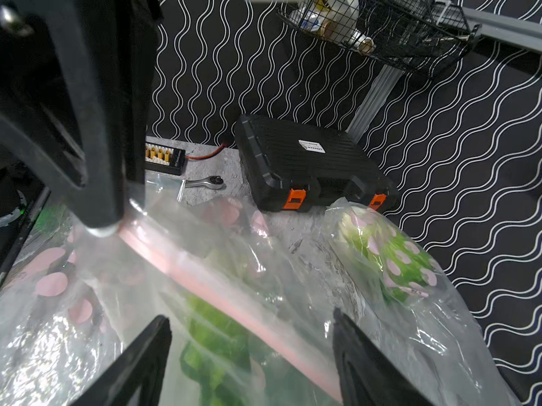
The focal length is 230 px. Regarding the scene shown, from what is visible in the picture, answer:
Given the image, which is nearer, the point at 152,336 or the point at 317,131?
the point at 152,336

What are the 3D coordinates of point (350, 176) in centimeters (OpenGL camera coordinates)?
(18.1, 5.9, -54.5)

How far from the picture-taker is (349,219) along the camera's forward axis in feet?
1.14

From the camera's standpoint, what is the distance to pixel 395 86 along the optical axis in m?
0.65

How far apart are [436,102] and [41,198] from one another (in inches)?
31.43

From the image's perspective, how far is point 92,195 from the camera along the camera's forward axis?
7.7cm

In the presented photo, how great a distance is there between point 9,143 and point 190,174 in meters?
0.41

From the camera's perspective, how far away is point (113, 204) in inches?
3.11

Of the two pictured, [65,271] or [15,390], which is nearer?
[15,390]

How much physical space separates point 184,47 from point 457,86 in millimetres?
595

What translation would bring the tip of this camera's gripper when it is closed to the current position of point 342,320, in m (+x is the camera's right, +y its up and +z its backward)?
(0.034, 0.007, 0.005)

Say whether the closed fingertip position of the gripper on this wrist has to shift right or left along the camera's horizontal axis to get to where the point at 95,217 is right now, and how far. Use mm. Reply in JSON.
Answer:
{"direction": "left", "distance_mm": 59}

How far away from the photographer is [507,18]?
42.2cm

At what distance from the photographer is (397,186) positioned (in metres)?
0.64

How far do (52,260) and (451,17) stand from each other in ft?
2.65

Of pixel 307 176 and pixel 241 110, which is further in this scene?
pixel 241 110

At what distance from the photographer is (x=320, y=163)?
0.53 meters

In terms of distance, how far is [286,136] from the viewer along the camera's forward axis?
1.850 feet

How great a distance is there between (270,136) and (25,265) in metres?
0.46

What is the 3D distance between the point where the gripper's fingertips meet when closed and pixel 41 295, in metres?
0.31

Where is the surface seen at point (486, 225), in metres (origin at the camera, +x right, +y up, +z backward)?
(0.415, -0.041, -0.478)

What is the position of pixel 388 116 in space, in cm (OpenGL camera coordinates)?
(32.8, 23.0, -66.9)

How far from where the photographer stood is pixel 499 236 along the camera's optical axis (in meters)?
0.46

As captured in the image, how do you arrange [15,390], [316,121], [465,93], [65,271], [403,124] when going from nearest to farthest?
[15,390] → [65,271] → [465,93] → [403,124] → [316,121]

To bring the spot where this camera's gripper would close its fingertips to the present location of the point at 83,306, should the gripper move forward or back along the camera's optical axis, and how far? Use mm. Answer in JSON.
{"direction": "forward", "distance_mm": 159}

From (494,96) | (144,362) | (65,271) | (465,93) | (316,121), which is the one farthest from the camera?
(316,121)

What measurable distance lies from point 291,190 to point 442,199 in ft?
1.17
